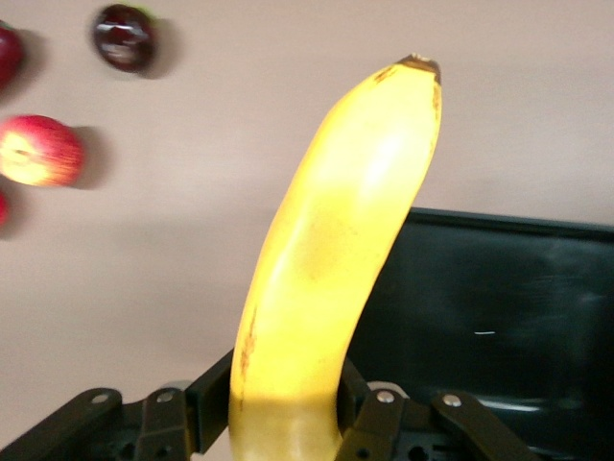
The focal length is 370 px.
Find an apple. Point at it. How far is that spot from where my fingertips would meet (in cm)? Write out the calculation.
Where the fingertips would meet: pixel (286, 375), depth ≈ 16.4 cm
Apple: pixel (41, 151), depth ≈ 36.1 cm
Forward = object depth - fingertip depth = 36.1 - 16.4 = 19.7 cm
Right of the fingertips ≈ -25.3 cm
Down from the fingertips ≈ -14.4 cm
Distance = sqrt(forward^2 + right^2 + down^2) = sqrt(19.7^2 + (-25.3)^2 + (-14.4)^2) = 35.2 cm
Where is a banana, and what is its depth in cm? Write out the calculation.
Position in the image: (361, 172)
Edges: (266, 238), (378, 274)
Size in pixels = sqrt((378 - 266)^2 + (274 - 238)^2) = 118 px
Real size ≈ 3.7 cm
Distance = focal length * real size / size in pixels = 370 * 3.7 / 118 = 11.6 cm
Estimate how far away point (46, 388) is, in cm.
46.2
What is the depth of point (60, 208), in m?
0.432
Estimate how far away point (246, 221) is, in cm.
39.7
